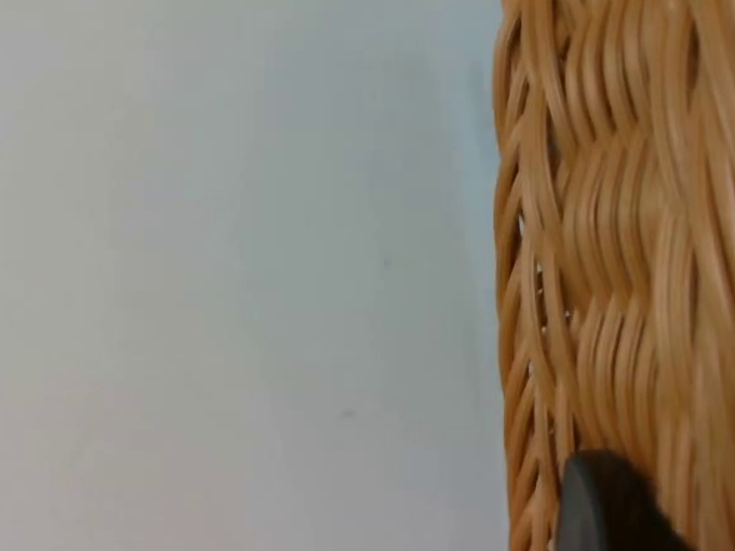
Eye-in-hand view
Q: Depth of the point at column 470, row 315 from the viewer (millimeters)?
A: 368 mm.
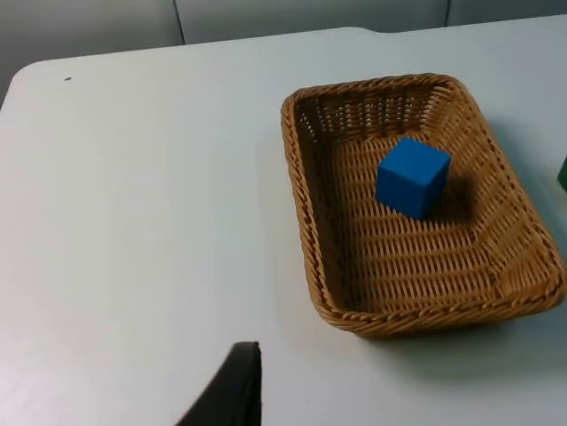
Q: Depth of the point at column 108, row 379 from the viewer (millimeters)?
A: 462 mm.
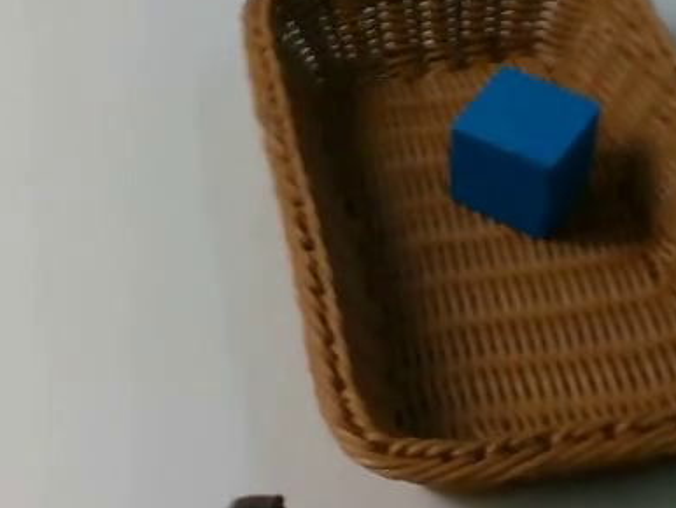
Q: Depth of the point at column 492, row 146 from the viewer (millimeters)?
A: 479 mm.
